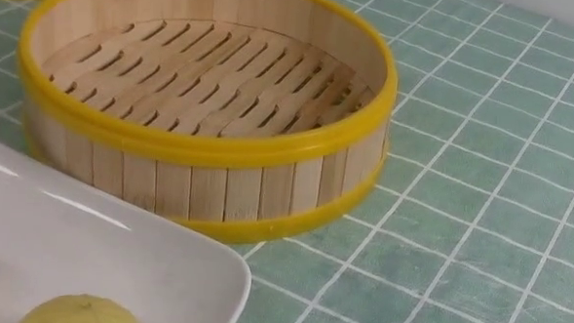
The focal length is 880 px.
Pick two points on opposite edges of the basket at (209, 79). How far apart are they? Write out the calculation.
Physical size ≈ 22.7 cm
Edges: (26, 20), (382, 163)
Size in the image = √((382 - 26)² + (163 - 20)²) = 384 px
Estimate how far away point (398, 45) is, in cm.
73.7
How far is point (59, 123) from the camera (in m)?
0.473
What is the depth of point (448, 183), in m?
0.584
